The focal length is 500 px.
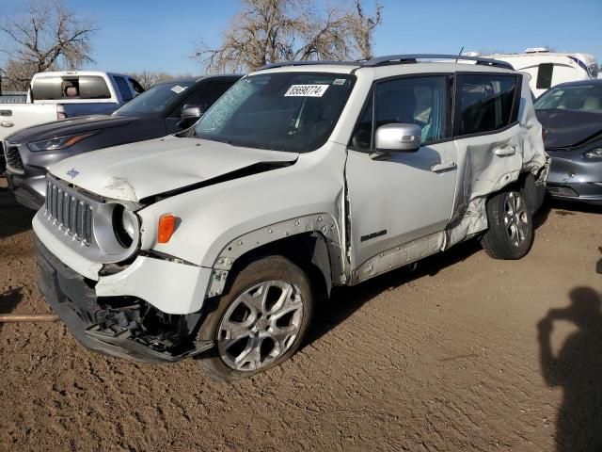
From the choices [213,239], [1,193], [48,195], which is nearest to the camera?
[213,239]

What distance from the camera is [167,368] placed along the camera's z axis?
10.5ft

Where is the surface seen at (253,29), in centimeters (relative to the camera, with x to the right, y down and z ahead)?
(-260, -1075, 2716)

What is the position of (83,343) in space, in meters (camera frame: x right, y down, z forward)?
(-1.18, 0.63, 2.68)

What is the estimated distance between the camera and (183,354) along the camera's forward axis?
2.63 m

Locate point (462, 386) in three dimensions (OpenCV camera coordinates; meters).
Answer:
(1.00, 1.00, 3.08)

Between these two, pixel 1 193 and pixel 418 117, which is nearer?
pixel 418 117

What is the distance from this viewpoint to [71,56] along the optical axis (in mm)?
31656

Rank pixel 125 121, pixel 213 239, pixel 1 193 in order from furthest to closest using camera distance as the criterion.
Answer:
1. pixel 1 193
2. pixel 125 121
3. pixel 213 239

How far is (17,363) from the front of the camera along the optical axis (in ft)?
10.4

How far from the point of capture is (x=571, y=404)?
9.52 ft

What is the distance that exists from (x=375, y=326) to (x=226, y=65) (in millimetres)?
26483

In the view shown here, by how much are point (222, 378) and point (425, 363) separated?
135 centimetres

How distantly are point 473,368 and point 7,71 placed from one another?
37.6m

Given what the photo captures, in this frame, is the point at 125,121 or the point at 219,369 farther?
the point at 125,121

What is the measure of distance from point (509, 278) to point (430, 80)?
206 cm

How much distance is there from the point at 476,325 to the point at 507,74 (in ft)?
8.47

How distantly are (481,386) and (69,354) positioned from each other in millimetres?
2683

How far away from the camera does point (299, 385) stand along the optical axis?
10.0 feet

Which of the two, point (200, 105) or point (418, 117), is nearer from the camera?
point (418, 117)

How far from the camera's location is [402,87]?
3752 millimetres

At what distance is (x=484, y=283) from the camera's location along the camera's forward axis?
15.1ft

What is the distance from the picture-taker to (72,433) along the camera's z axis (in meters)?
2.61
